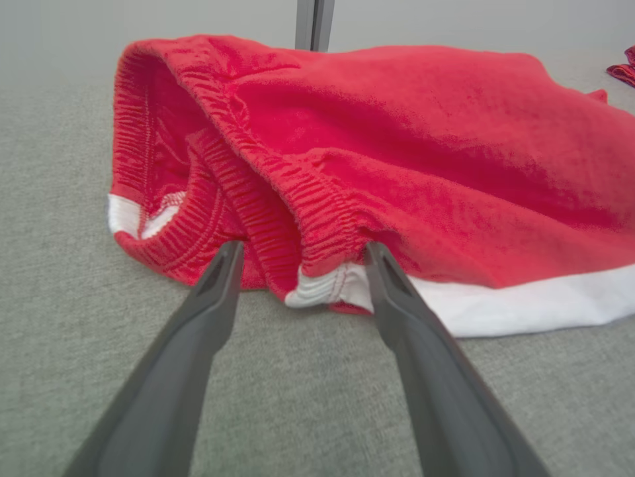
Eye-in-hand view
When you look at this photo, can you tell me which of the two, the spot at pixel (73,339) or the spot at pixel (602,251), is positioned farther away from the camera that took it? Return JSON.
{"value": "spot at pixel (602,251)"}

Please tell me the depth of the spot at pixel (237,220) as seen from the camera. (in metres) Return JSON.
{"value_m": 0.128}

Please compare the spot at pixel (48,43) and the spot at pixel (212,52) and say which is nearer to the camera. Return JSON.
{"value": "spot at pixel (212,52)"}

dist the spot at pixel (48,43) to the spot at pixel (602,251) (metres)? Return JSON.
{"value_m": 0.673}

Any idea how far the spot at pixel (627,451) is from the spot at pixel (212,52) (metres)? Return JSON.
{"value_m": 0.221}

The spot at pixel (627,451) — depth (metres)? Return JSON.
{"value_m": 0.114}

